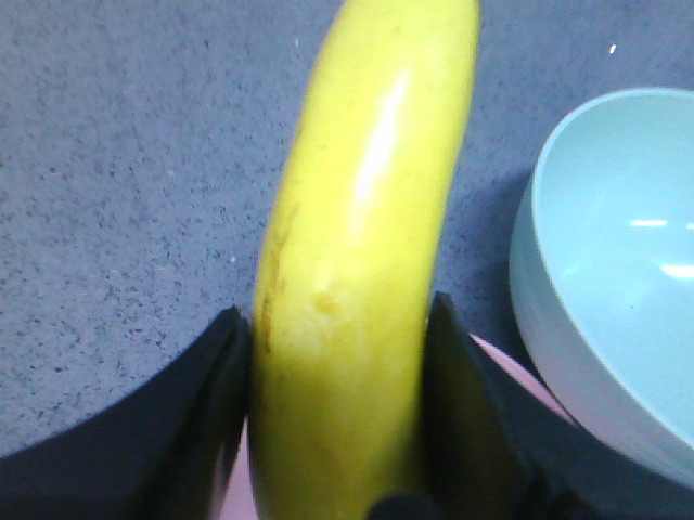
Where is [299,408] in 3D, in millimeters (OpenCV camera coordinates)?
(-9, 33, 101)

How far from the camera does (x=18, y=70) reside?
340 millimetres

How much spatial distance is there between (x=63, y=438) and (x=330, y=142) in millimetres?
66

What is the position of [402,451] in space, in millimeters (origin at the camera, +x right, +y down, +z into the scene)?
(11, 42, 105)

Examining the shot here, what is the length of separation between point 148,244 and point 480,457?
244 millimetres

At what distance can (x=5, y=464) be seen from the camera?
0.06 m

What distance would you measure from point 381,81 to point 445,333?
0.175 ft

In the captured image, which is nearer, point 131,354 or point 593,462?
point 593,462

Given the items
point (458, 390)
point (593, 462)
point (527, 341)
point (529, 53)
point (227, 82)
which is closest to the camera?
point (593, 462)

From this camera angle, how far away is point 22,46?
1.153ft

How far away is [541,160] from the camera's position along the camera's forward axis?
0.23m

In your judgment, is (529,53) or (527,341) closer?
(527,341)

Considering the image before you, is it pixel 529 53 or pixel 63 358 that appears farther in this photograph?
pixel 529 53

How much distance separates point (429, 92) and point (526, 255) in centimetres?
13.9

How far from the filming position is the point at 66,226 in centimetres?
28.7

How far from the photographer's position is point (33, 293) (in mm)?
265

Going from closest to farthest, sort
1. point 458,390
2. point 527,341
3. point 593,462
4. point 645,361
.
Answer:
point 593,462 → point 458,390 → point 527,341 → point 645,361

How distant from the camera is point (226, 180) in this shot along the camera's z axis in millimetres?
322

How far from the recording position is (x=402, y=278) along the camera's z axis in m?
0.10

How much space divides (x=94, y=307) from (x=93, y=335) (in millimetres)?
15

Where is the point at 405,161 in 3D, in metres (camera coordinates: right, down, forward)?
(0.011, -0.014, 0.104)

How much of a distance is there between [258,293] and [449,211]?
0.807 ft

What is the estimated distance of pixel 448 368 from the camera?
0.11 metres
